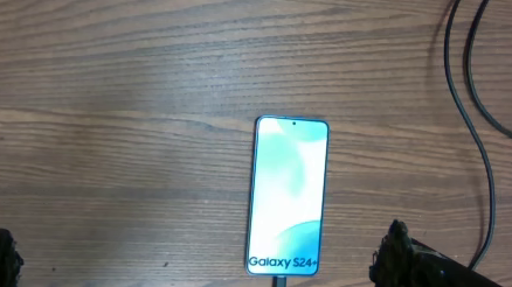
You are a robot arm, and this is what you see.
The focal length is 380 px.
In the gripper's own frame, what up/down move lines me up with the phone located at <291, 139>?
You'd move 4.5 in down.

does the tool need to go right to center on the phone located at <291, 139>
Yes

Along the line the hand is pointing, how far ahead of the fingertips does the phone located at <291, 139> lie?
10.2 in along the approach axis.

